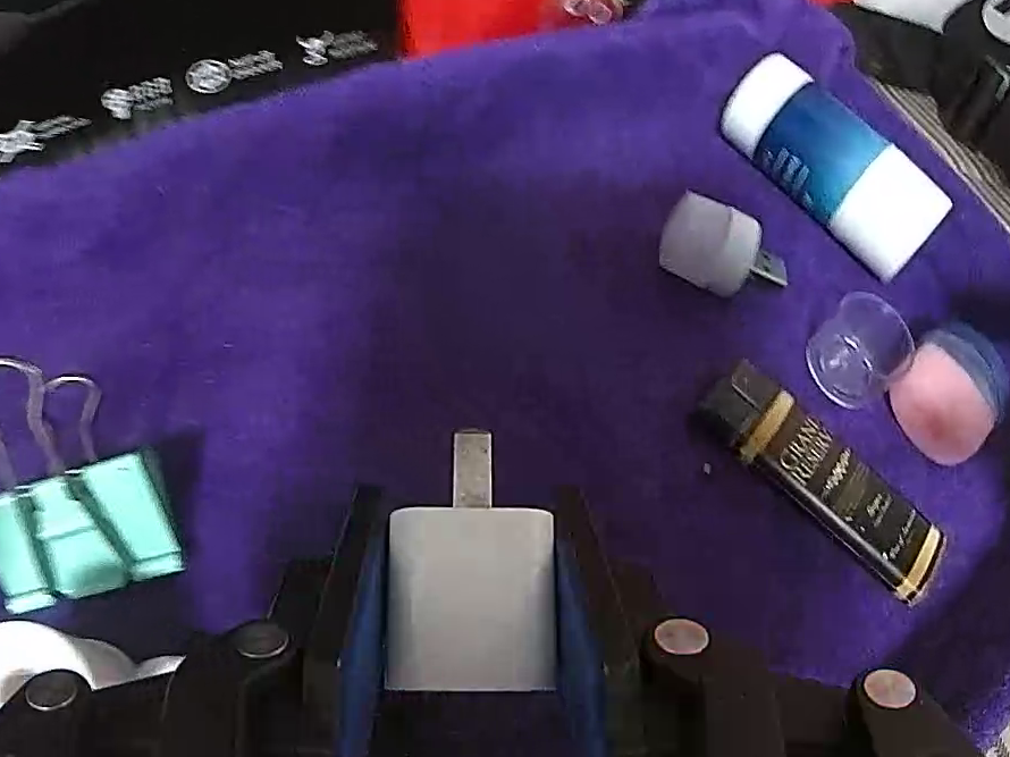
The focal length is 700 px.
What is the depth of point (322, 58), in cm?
20.5
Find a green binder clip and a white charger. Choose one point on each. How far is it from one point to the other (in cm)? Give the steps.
Green binder clip: at (75, 540), depth ≈ 11.7 cm
White charger: at (471, 589), depth ≈ 9.9 cm
Gap in the image plane ≈ 7.8 cm
Depth gap = 11.7 - 9.9 = 1.8 cm
Total distance = √(gap in the image plane² + depth gap²) = √(7.8² + 1.8²) = 8.0 cm
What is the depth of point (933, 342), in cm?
16.6
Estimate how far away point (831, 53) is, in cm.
20.8
